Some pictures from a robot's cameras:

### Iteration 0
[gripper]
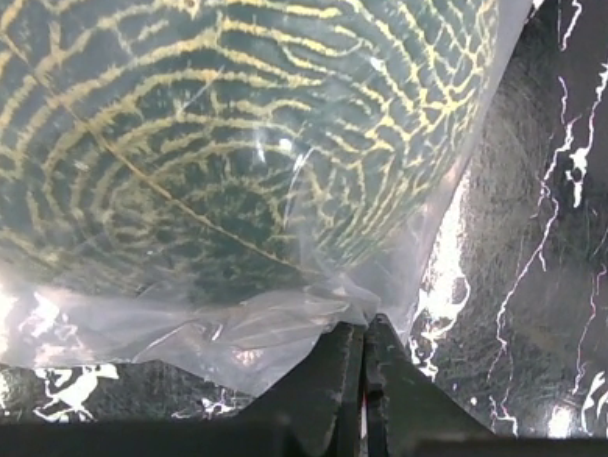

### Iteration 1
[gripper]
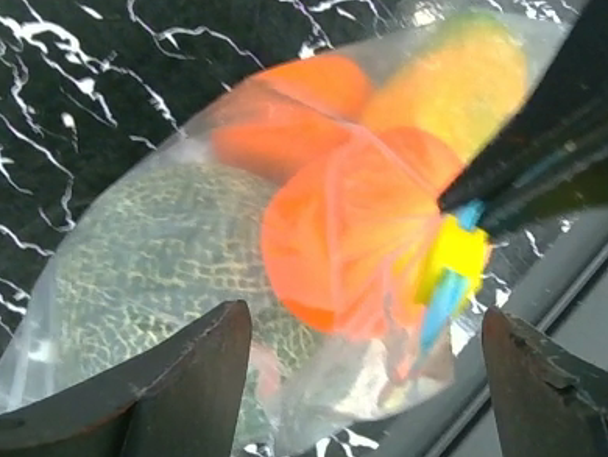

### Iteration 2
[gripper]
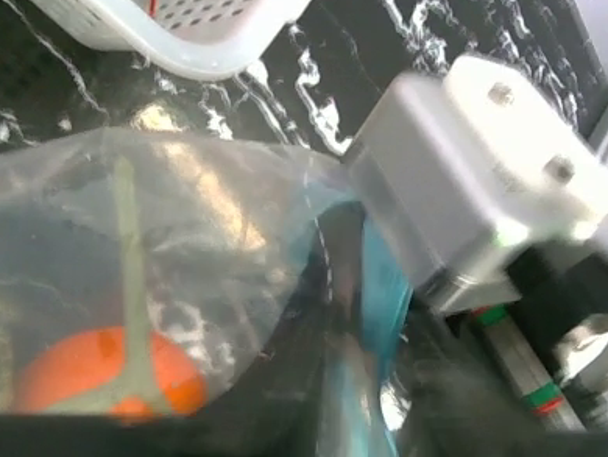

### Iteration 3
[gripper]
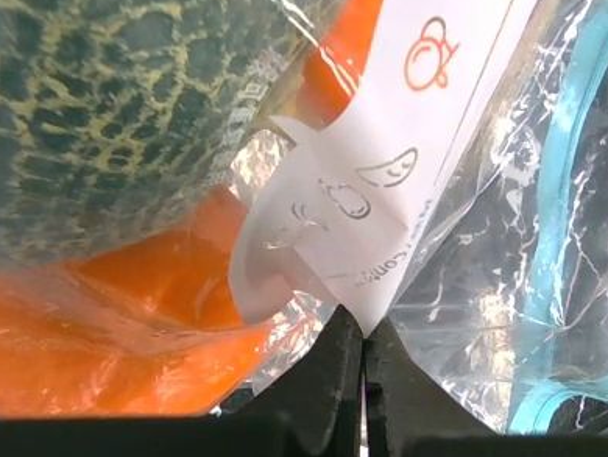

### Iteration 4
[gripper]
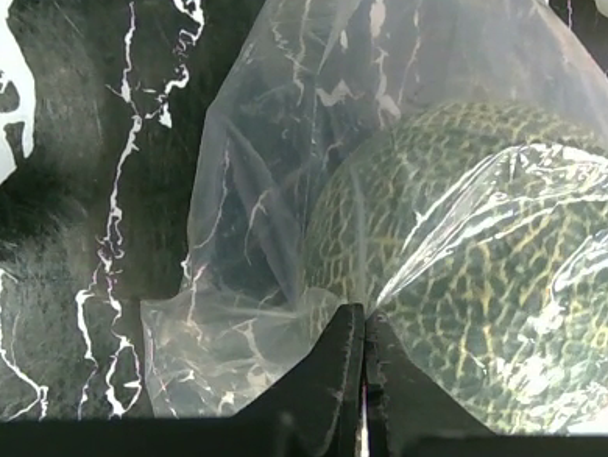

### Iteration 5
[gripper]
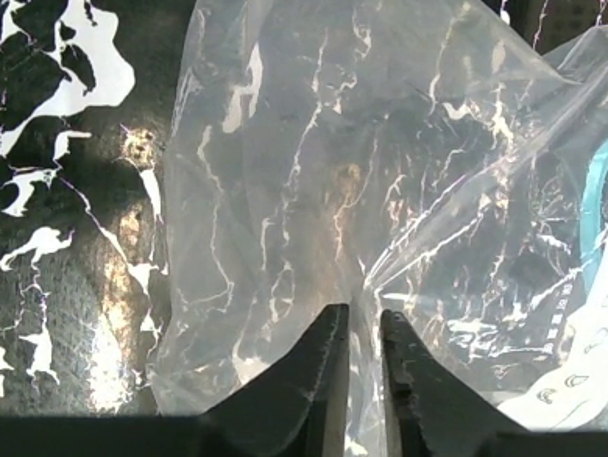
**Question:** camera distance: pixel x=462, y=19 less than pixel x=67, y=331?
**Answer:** Nope.

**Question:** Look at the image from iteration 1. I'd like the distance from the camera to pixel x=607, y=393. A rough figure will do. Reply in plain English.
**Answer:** About 86 millimetres.

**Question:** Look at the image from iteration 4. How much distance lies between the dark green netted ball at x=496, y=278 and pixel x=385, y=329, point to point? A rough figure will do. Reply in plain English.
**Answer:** Roughly 33 millimetres.

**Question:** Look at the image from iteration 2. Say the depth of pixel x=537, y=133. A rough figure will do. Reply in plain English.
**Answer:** Close to 108 millimetres.

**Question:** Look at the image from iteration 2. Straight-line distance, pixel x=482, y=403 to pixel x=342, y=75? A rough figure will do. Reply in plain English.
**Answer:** Around 366 millimetres.

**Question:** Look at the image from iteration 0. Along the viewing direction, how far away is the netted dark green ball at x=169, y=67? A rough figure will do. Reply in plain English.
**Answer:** I'd estimate 102 millimetres.

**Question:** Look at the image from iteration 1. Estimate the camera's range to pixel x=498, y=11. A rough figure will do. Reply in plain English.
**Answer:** Maybe 383 millimetres.

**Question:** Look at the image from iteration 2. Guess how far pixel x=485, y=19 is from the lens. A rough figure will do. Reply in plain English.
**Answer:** Maybe 541 millimetres.

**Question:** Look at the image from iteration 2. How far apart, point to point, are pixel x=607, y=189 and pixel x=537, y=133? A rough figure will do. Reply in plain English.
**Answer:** Somewhere around 16 millimetres.

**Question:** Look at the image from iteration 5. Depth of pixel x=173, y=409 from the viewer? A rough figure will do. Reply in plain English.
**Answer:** Depth: 247 millimetres.

